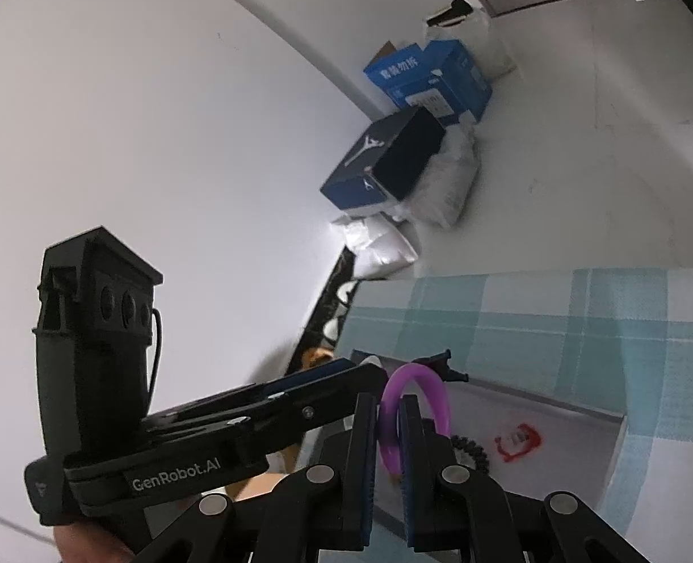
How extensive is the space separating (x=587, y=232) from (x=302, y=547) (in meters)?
0.808

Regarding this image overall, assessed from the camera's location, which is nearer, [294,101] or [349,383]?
[349,383]

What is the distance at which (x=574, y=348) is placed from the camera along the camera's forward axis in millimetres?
183

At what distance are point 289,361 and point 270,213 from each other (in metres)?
0.448

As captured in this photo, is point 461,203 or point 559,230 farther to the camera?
point 461,203

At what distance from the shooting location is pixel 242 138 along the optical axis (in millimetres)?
925

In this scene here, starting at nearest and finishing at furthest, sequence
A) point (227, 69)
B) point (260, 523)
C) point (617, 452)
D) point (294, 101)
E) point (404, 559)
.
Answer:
point (260, 523) < point (617, 452) < point (404, 559) < point (227, 69) < point (294, 101)

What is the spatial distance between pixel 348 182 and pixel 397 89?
505mm

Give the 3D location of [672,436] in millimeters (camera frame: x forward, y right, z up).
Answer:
(111, 173, -80)

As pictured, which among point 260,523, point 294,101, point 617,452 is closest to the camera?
point 260,523

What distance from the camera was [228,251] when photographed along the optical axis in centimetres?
93.4

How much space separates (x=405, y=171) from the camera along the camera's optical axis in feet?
3.008

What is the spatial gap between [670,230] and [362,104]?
1060 mm

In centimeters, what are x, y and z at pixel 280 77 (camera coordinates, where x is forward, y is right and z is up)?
(96.4, -22.6, 64.9)

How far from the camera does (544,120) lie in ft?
2.925

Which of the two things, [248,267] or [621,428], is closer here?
[621,428]

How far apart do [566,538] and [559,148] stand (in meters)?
1.025

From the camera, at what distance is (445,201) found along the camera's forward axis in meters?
0.886

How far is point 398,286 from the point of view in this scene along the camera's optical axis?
0.328 meters

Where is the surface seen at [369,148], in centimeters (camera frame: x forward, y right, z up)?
(99.7, 6.0, 39.9)

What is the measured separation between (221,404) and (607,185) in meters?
0.882

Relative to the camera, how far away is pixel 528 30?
49.13 inches

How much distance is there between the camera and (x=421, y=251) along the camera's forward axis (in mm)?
975
